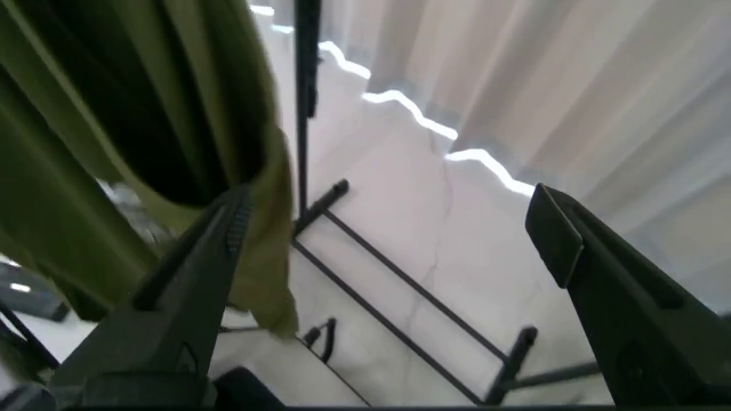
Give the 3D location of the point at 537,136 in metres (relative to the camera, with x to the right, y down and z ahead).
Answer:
(0.568, -0.223, 1.196)

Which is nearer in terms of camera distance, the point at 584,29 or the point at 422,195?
the point at 584,29

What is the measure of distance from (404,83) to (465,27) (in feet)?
1.166

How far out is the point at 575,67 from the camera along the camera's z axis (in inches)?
39.21

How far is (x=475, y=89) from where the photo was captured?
123.4 cm

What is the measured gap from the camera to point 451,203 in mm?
1276

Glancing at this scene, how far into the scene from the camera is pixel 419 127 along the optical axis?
144.0 cm

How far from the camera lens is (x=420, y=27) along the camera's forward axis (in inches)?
49.66

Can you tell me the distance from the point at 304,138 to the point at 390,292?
1.732ft

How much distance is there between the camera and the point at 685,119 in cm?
89.3

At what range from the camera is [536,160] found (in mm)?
1246

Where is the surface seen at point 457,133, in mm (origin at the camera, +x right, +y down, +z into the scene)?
(344, -262, 1344)

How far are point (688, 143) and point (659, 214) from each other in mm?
230

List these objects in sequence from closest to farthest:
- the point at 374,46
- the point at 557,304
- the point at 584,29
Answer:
the point at 584,29, the point at 557,304, the point at 374,46

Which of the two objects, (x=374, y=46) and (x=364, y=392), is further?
(x=374, y=46)

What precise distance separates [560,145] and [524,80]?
23.7 centimetres

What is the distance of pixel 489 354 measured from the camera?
102.4cm

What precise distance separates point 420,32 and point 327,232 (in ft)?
2.488

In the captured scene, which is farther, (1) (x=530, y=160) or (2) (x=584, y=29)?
(1) (x=530, y=160)

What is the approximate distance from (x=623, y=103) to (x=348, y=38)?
3.289 feet

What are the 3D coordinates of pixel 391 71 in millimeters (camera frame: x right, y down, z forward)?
(108, -511, 1411)

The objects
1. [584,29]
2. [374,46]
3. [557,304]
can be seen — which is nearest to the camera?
[584,29]

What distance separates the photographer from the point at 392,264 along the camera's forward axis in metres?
1.131
